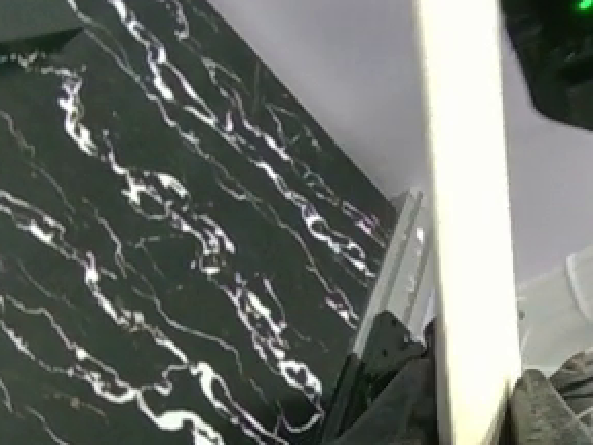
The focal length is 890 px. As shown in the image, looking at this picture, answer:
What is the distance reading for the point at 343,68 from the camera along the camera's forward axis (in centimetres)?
87.7

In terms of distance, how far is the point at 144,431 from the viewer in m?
0.562

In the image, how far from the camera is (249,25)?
0.855 meters

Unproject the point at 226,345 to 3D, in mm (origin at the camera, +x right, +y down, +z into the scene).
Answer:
(-46, 87, 645)

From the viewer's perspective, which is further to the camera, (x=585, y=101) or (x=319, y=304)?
(x=319, y=304)

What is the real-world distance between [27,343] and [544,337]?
0.318 m

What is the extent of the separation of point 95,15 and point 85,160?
140 mm

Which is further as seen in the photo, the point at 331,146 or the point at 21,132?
the point at 331,146

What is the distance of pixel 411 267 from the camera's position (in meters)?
0.873

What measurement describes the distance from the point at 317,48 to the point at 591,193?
0.313 metres

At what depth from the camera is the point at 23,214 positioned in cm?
58.0

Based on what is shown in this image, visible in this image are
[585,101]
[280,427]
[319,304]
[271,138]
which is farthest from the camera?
[271,138]

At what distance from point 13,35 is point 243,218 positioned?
0.209 metres

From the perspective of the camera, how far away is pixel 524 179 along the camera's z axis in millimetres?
900

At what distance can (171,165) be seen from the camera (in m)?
0.698

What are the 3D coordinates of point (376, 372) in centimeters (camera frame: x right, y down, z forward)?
(6.7, 12.3, 73.0)

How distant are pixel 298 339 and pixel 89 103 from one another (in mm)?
228

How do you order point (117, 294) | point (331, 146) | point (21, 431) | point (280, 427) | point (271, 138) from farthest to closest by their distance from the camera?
point (331, 146) → point (271, 138) → point (280, 427) → point (117, 294) → point (21, 431)

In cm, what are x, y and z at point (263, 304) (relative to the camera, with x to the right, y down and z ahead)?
(-2.2, 6.3, 69.5)

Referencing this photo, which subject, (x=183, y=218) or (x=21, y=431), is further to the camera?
(x=183, y=218)

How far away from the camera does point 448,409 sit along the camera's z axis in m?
0.109

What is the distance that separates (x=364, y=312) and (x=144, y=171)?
0.229 m

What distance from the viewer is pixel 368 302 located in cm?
79.6
